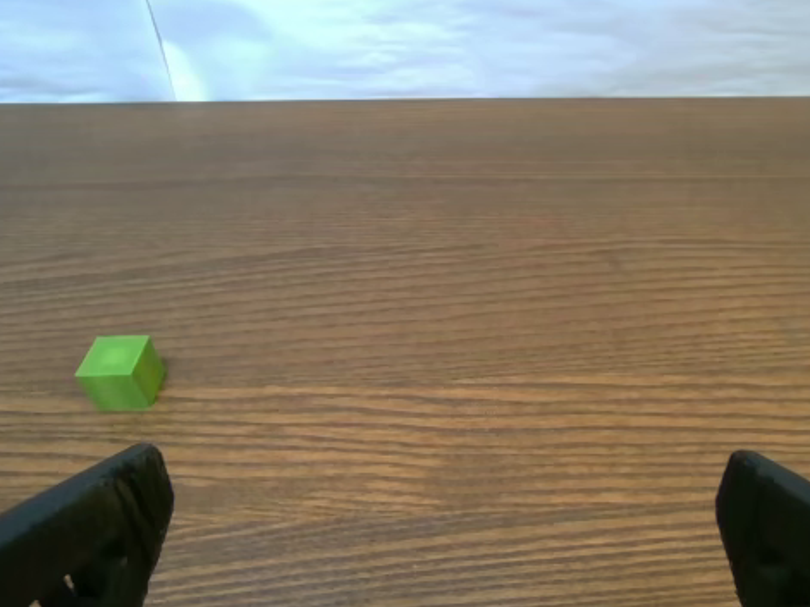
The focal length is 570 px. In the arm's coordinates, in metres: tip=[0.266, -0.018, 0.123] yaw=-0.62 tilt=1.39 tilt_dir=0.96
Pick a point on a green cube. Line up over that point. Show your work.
Green cube: at (121, 372)
Where the gripper would land: below the image
Gap right in the image ≈ -0.155 m
Gap up in the image ≈ 0.125 m
Image right, in the arm's axes = (cos(yaw), sin(yaw)) = (cos(-0.62), sin(-0.62)) = (0.814, -0.581)
Image up, in the arm's axes = (-sin(yaw), cos(yaw)) = (0.581, 0.814)
Move = gap right × image right + gap up × image up = -0.155 × (0.814, -0.581) + 0.125 × (0.581, 0.814) = (-0.054, 0.192) m
Goal = tip + move = (0.266, -0.018) + (-0.054, 0.192) = (0.212, 0.174) m
Length of the move = √((-0.054)² + 0.192²) = 0.199 m
Lined up before the move (within 0.02 m)? 0.199 ≥ 0.02, so no
